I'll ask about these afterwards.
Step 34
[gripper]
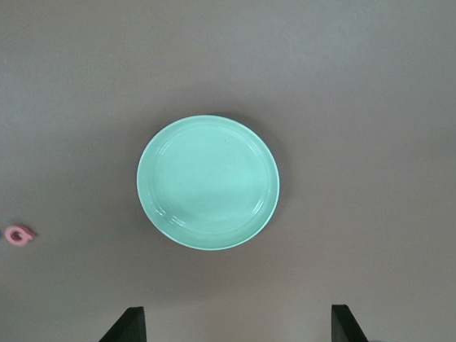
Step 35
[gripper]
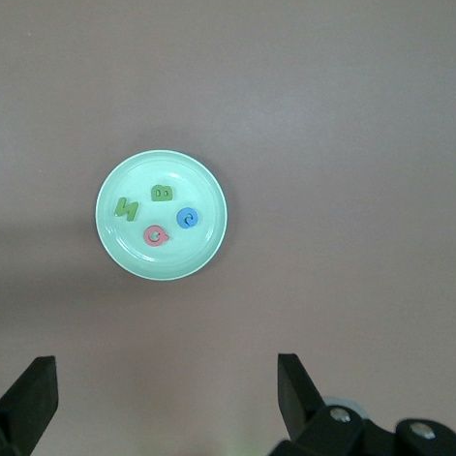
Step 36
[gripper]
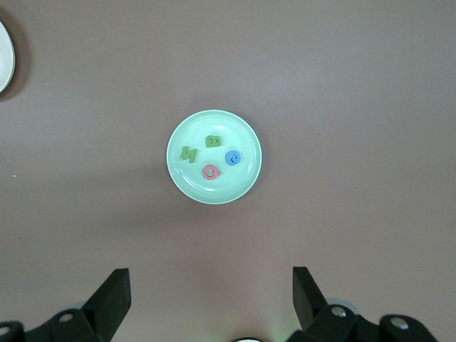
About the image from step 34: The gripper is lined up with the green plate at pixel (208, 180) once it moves 5.9 cm to the left and 4.8 cm up.
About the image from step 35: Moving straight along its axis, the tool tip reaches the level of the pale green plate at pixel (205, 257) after 40.9 cm.
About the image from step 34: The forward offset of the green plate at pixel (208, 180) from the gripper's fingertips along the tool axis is 30.4 cm.
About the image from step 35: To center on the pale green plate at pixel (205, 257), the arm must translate right.
